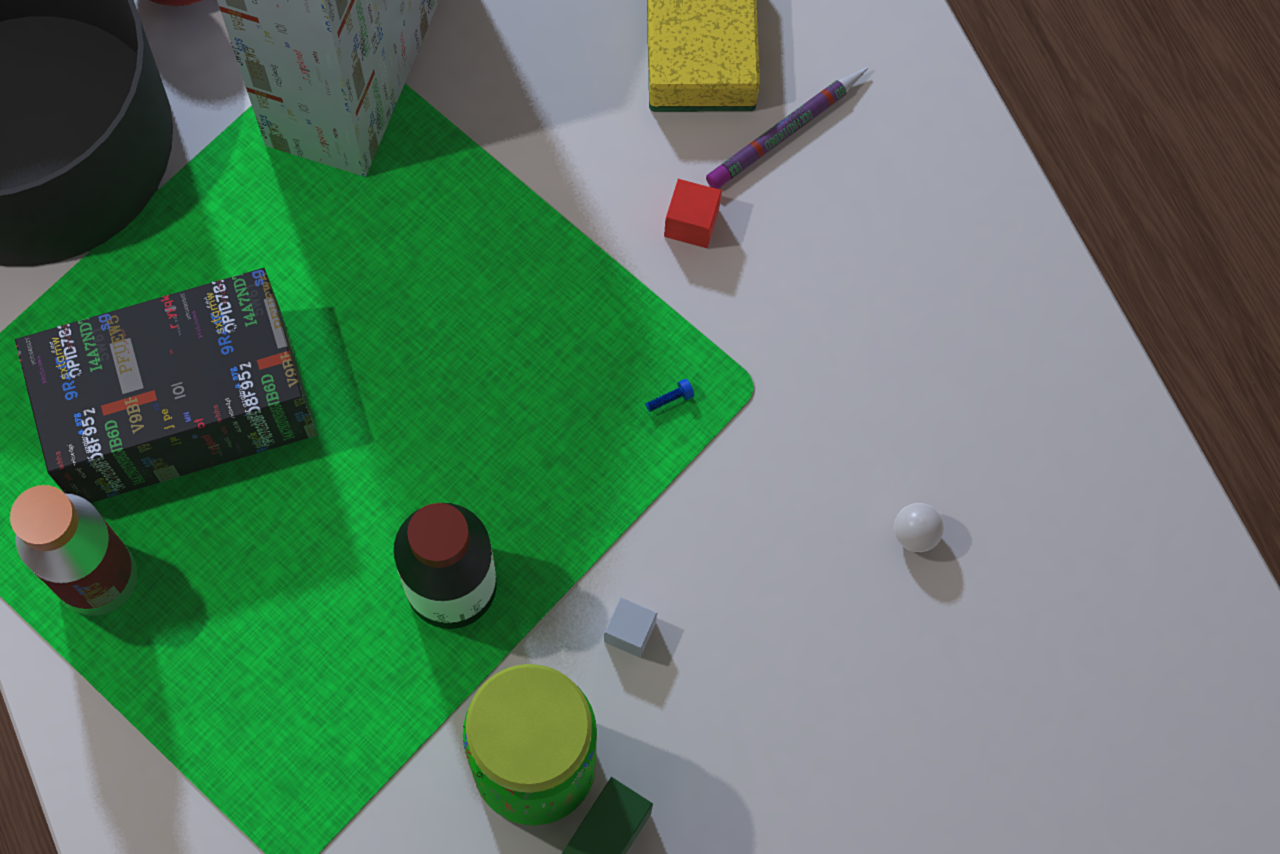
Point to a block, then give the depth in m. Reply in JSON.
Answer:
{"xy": [630, 627], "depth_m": 1.061}

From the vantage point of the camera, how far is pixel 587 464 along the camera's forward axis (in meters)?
1.112

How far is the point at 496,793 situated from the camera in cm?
96.7

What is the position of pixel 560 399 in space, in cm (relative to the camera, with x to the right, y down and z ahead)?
(-4.5, -1.6, 112.4)

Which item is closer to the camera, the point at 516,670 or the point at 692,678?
the point at 516,670

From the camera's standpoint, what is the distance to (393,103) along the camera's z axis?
1.176 meters

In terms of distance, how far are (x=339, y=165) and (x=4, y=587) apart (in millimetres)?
305

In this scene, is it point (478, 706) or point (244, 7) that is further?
point (244, 7)

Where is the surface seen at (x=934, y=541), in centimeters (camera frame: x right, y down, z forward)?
(16.0, 6.2, 108.3)

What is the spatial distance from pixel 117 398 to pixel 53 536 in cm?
10.6

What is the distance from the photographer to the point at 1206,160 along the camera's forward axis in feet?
7.366

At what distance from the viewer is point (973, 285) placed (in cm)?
115.6

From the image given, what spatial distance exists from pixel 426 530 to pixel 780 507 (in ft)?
0.717

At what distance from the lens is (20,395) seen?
1117 millimetres

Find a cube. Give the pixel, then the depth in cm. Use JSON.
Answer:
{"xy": [692, 213], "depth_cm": 113.7}

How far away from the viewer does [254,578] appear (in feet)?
3.563

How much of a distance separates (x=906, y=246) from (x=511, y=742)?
397 millimetres

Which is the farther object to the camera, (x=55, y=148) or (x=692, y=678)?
(x=55, y=148)

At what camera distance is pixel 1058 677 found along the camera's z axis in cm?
108.0
